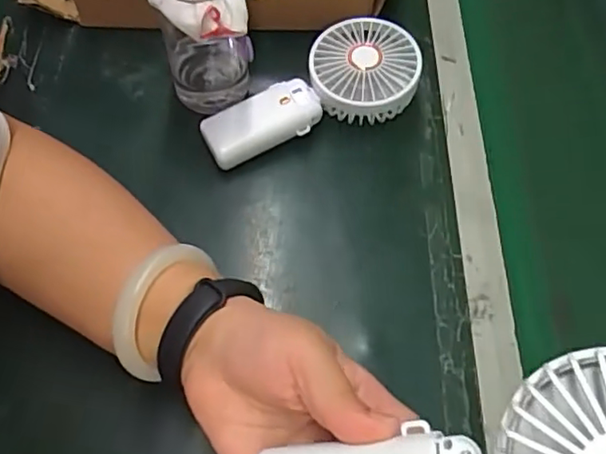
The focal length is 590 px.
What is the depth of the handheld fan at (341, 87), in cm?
48.4
